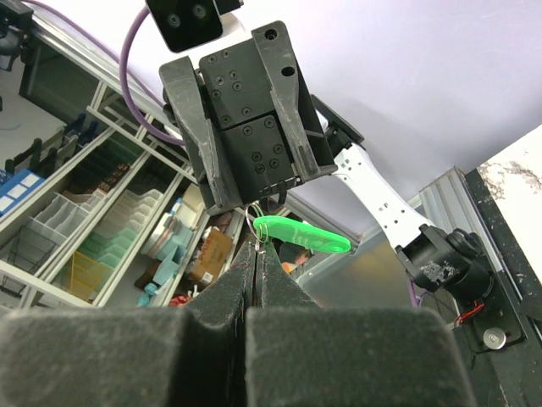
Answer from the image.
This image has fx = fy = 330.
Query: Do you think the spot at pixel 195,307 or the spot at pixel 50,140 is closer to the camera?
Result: the spot at pixel 195,307
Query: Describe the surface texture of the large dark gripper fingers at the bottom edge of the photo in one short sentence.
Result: They have a speckled, slightly grainy dark surface.
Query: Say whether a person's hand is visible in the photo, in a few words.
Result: No, no hand is visible.
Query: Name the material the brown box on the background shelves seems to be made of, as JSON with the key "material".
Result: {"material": "cardboard"}
